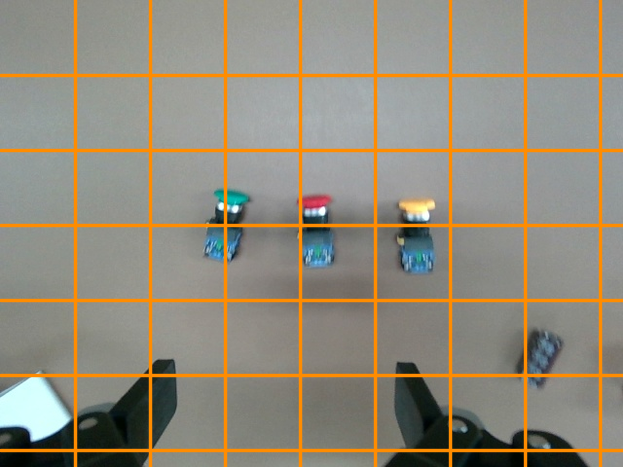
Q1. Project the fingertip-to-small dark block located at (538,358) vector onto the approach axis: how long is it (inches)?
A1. ~10 inches

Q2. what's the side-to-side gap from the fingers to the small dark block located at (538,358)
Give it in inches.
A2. 11 inches right

